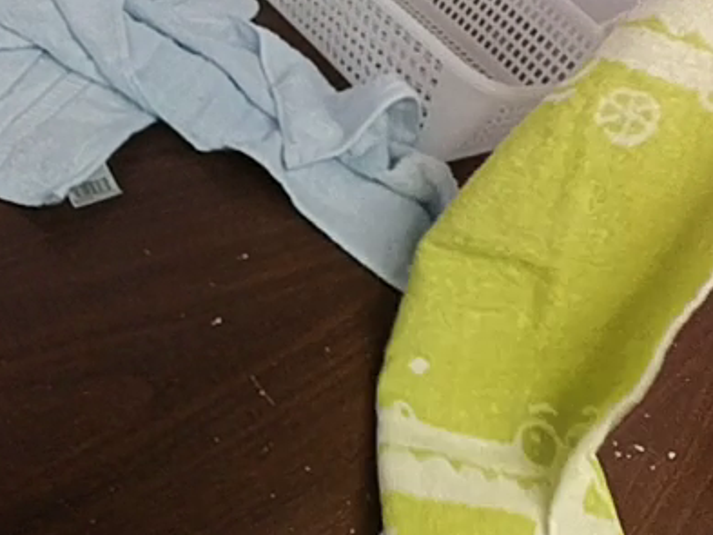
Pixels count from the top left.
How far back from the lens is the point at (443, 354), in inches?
12.1 in
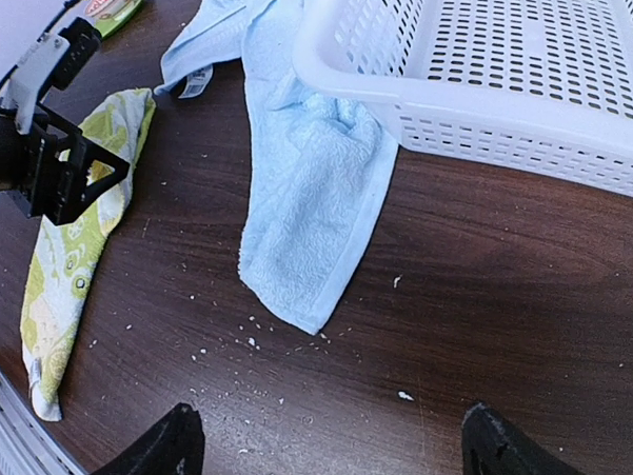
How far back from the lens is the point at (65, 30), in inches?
7.3 in
